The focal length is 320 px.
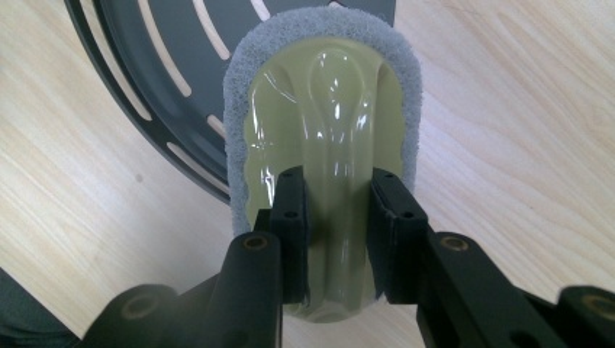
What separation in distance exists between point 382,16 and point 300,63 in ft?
0.50

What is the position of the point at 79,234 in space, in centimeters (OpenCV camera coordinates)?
(-19.2, 5.1, 26.4)

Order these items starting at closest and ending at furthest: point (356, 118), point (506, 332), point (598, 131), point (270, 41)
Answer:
point (506, 332), point (356, 118), point (270, 41), point (598, 131)

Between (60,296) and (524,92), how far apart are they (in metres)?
0.41

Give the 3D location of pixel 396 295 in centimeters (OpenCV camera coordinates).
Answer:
(2.3, 3.1, 8.1)

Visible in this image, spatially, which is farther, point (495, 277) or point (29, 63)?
point (29, 63)

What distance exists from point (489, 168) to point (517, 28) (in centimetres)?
9.8

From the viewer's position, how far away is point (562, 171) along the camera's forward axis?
0.23 metres

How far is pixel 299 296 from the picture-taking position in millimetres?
81

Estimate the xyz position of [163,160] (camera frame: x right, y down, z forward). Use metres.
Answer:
(-0.113, -0.011, 0.248)

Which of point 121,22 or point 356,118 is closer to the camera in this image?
point 356,118

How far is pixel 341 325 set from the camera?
0.856 ft

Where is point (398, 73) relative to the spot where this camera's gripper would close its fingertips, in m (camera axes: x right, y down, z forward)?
(0.026, -0.045, 0.009)

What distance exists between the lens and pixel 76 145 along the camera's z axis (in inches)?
9.92

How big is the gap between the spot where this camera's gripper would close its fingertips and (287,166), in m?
0.02

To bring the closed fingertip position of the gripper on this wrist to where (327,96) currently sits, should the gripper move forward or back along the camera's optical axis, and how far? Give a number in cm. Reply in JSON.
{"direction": "back", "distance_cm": 1.8}

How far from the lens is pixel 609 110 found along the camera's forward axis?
218 millimetres

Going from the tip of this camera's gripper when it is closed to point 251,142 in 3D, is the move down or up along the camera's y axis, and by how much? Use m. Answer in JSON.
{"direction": "up", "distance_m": 0.019}

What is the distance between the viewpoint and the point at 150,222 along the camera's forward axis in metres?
0.26

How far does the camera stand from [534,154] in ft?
0.74

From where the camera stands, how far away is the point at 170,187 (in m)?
0.25

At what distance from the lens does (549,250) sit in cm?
23.7

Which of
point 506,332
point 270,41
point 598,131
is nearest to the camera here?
point 506,332

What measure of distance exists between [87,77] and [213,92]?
0.10m

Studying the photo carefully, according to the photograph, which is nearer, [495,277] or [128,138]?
[495,277]

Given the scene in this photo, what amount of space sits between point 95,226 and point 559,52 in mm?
376

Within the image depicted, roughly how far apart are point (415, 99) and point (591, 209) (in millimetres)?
200
